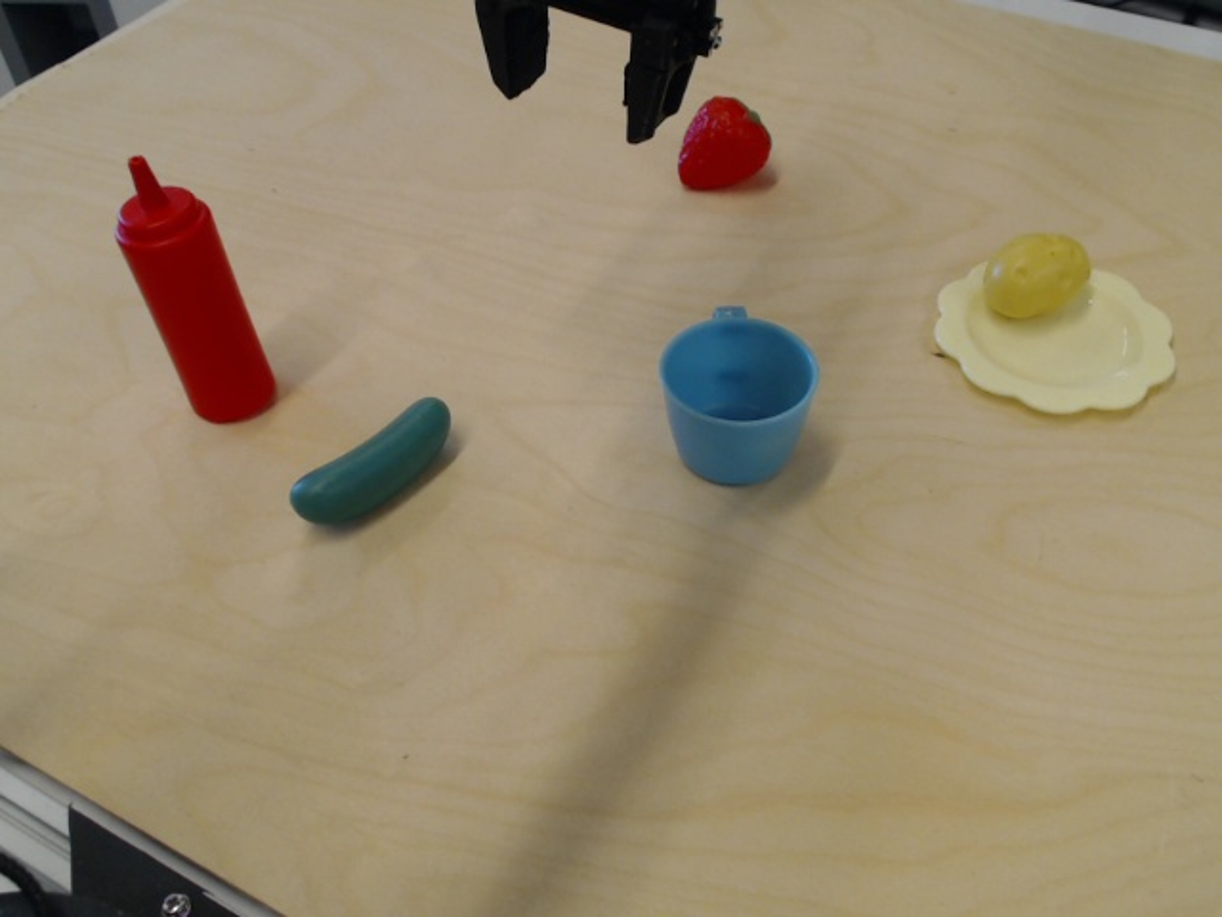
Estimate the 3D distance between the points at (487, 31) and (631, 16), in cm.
5.8
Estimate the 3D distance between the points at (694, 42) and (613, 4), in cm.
3.2
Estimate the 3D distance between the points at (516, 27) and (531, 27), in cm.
1.1
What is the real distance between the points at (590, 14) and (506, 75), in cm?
4.5
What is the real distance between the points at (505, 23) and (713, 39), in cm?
7.9
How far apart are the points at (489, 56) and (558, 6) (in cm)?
3.5
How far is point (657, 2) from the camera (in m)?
0.39
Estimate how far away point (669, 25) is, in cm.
38.5
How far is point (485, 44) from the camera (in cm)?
43.0
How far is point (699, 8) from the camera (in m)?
0.39
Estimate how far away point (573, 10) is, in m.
0.41
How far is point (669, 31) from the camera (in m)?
0.39
